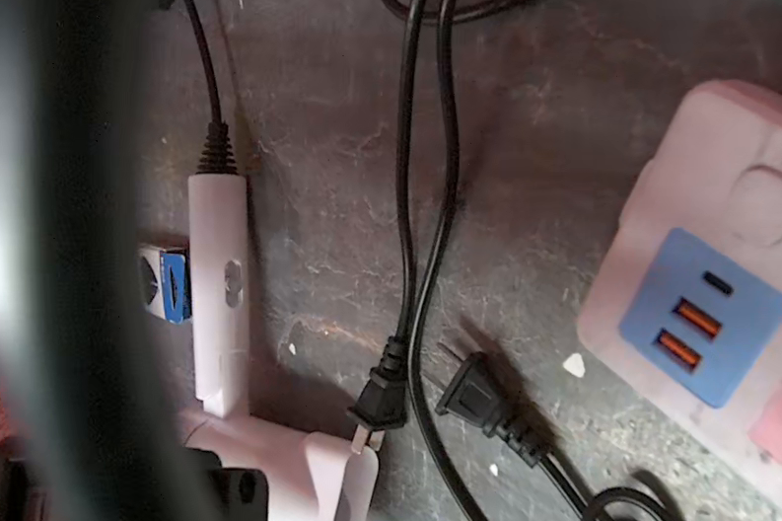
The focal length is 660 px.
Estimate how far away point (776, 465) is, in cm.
16.7
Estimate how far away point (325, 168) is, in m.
0.335
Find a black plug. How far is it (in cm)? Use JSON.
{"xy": [472, 400], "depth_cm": 26.3}
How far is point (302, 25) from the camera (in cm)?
33.1
